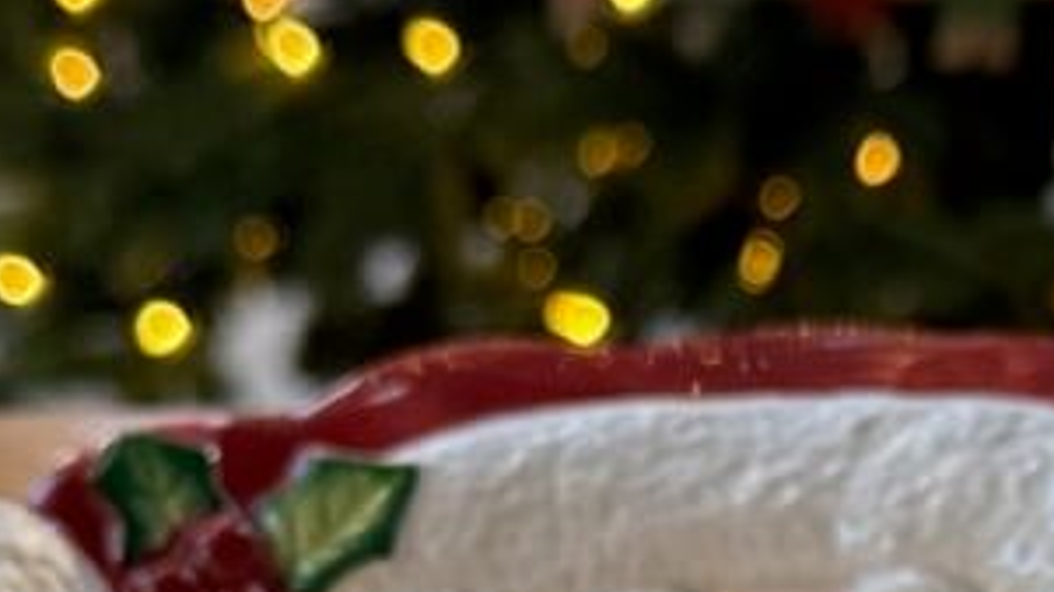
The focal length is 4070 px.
Q1. gripper aperture needed for the green holly leaf at (334, 520)?
A1. 15 mm

Q2. Tell me the distance from the camera to the green holly leaf at (334, 520).
A2. 530 mm

